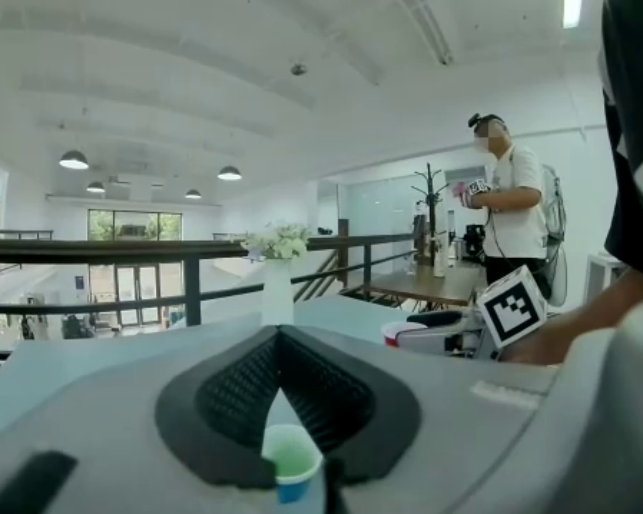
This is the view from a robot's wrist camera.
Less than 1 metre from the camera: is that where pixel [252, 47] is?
Nope.
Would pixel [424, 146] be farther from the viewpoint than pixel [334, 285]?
Nope.
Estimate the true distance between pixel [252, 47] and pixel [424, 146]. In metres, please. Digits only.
2.86
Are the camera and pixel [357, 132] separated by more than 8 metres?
Nope.
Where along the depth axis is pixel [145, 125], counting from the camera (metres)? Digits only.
3.19
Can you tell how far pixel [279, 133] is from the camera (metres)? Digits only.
4.59
